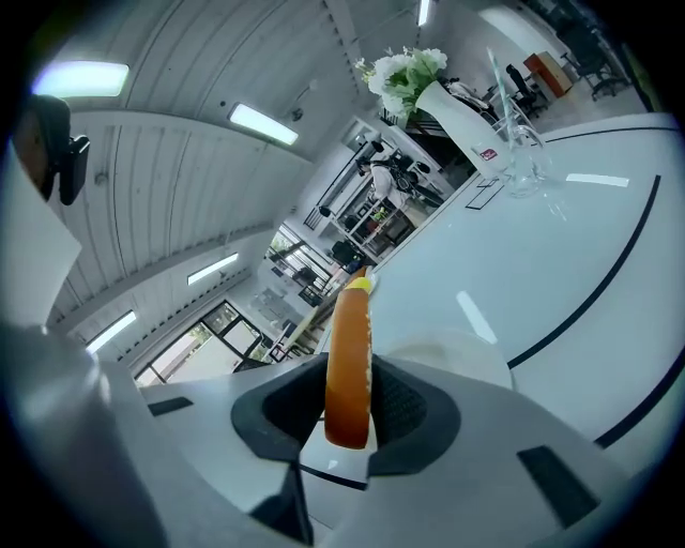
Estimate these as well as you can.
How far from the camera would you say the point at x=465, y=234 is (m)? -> 0.24 metres
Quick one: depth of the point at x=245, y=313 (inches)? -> 154 inches
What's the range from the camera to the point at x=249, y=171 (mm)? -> 2087 millimetres
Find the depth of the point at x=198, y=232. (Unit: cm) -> 201 centimetres
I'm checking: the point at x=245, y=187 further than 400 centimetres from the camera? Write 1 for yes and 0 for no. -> 0
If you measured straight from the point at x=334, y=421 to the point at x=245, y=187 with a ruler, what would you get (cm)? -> 318 centimetres
